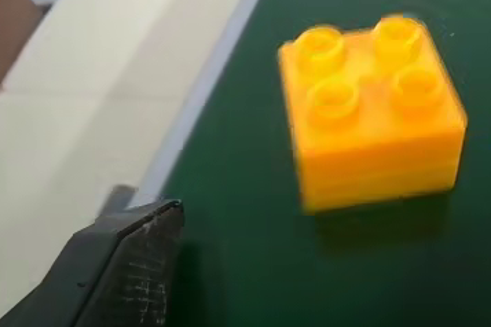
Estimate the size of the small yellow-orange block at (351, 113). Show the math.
Physical size ≈ 3.1 cm
Edges: (289, 124), (457, 95)
Size in pixels = sqrt((457 - 289)^2 + (124 - 95)^2) = 170 px
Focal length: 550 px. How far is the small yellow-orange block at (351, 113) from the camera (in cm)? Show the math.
Depth = focal length * physical size / size in pixels = 550 * 3.1 / 170 = 10.0 cm
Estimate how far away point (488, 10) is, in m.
0.140
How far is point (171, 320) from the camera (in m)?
0.097
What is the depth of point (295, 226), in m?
0.108
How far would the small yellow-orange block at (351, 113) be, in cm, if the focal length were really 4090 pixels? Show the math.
Depth = focal length * physical size / size in pixels = 4090 * 3.1 / 170 = 74.6 cm
